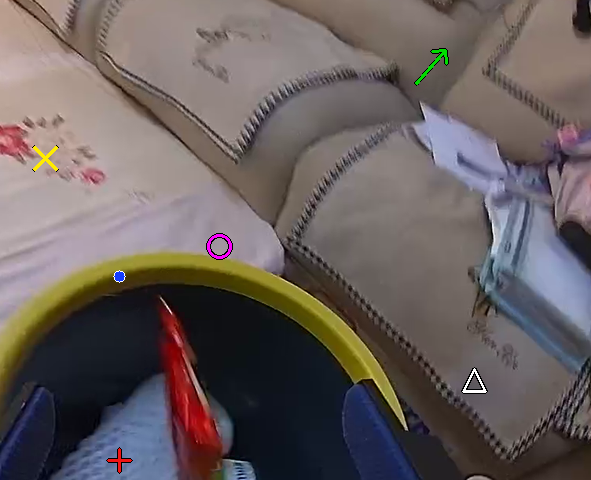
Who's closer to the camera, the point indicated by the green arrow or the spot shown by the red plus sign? the spot shown by the red plus sign
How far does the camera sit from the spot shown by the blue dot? 247 mm
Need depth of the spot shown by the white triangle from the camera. 759 mm
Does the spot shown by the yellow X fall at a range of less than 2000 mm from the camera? yes
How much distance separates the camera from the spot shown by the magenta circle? 937 mm
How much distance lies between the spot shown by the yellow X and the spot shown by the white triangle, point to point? 958 mm
